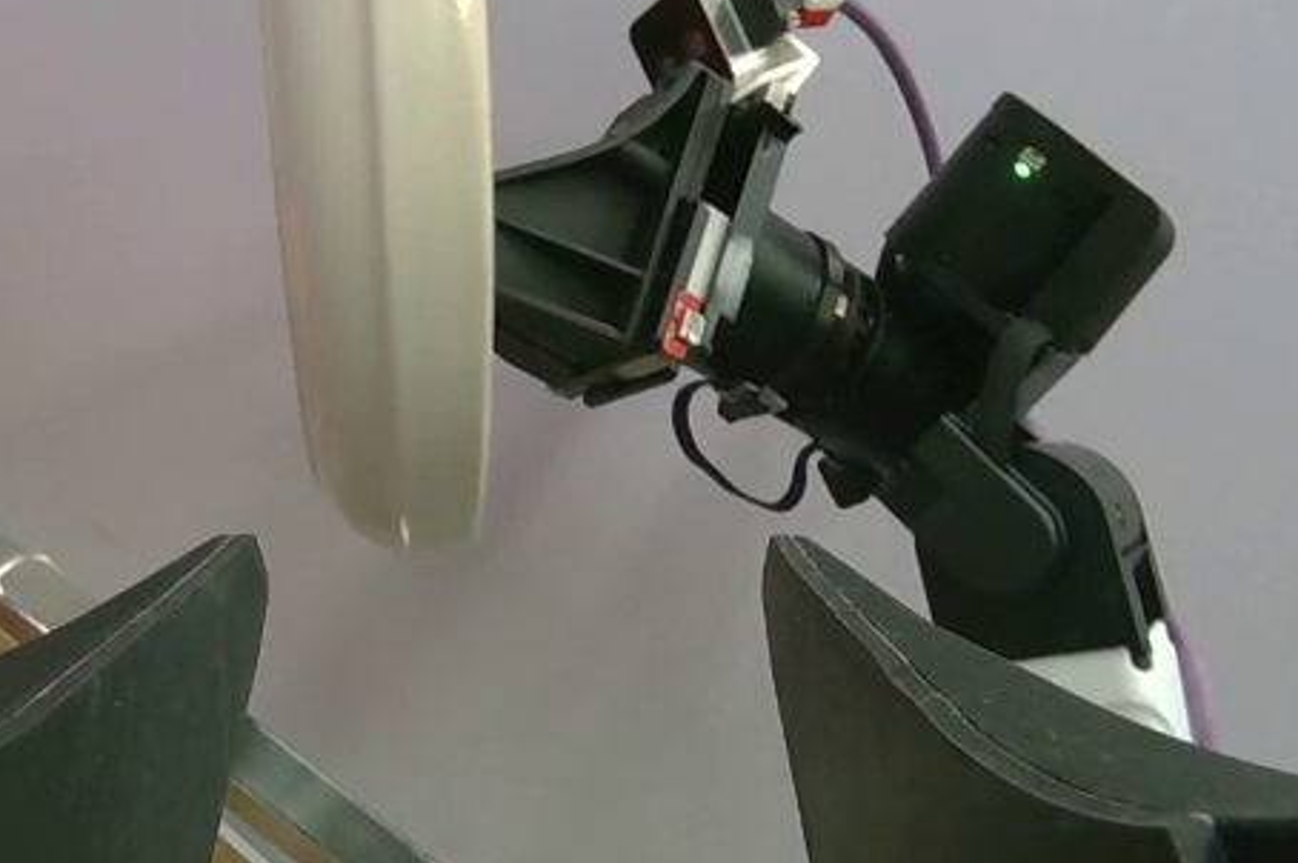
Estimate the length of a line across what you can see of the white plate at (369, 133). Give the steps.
True size: about 2.9 cm
Edge pixels: (272, 139), (486, 128)
Size in the image = sqrt((486 - 272)^2 + (139 - 128)^2) = 214 px
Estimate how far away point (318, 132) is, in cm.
14.1
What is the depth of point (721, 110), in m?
0.343
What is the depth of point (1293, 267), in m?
0.528
